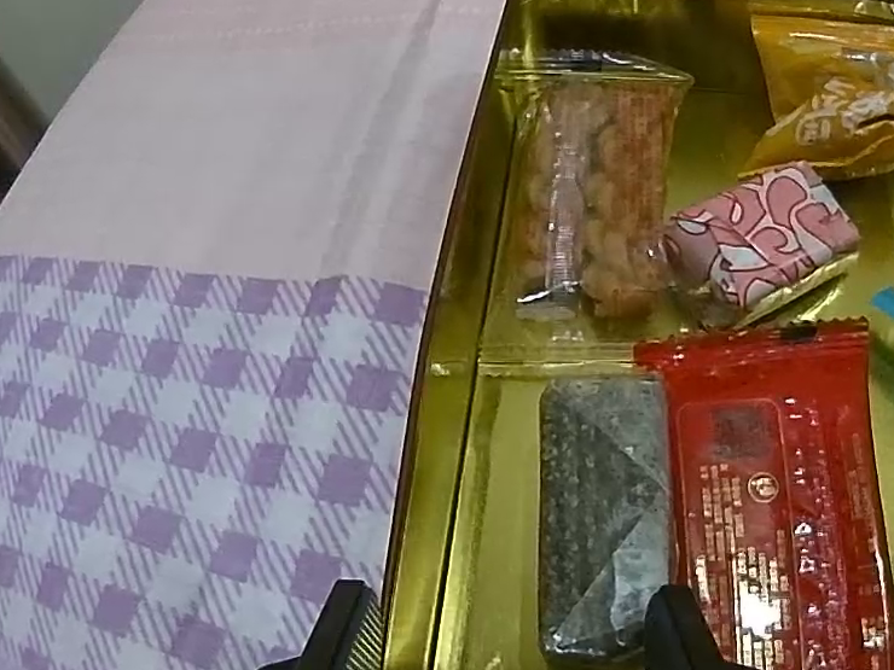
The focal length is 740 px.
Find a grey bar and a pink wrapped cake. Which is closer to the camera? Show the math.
Grey bar: pixel (603, 522), depth ≈ 14.8 cm
Pink wrapped cake: pixel (760, 232), depth ≈ 18.4 cm
Comparison: 14.8 < 18.4
Closer to the camera: grey bar
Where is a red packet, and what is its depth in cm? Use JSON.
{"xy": [784, 522], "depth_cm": 16.3}
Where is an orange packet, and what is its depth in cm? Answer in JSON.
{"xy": [851, 99], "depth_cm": 19.1}
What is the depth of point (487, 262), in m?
0.194
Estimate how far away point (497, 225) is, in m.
0.199
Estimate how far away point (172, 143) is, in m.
0.265
